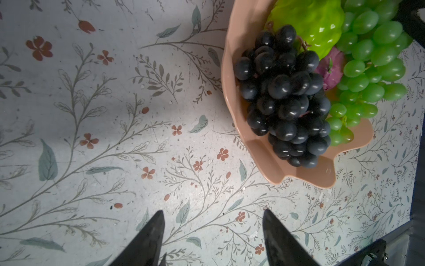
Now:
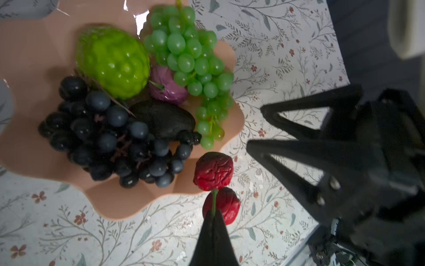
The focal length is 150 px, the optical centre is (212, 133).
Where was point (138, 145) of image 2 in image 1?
[317, 120]
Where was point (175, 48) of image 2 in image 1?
[384, 37]
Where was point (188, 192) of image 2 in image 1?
[314, 182]
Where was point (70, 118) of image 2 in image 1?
[275, 68]
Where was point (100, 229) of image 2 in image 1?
[208, 182]
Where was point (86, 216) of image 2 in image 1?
[202, 165]
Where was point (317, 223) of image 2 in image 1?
[352, 253]
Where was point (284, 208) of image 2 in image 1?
[335, 227]
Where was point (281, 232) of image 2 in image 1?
[326, 248]
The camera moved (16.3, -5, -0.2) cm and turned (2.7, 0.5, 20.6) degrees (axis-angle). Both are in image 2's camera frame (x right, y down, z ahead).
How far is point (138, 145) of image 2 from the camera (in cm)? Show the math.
Same point in image 1: (317, 120)
Lens distortion: small
With the camera's turn undone = (317, 120) rotated by (-2.7, -0.5, -20.6) degrees = (304, 92)
Parallax in x = 304 - 138 = 166 px
Pixels from centre = 304 - 212 = 92 px
Depth = (focal length * move right - pixels from centre * move ahead) / parallax = (150 * 16.3 - 92 * (-0.2)) / 166 = (2445 - (-18.4)) / 166 = 2463.4 / 166 = 14.8 cm
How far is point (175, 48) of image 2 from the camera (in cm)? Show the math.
Same point in image 1: (384, 37)
Lens distortion: small, but non-square pixels can throw off triangulation
Estimated depth ~ 15.4 cm
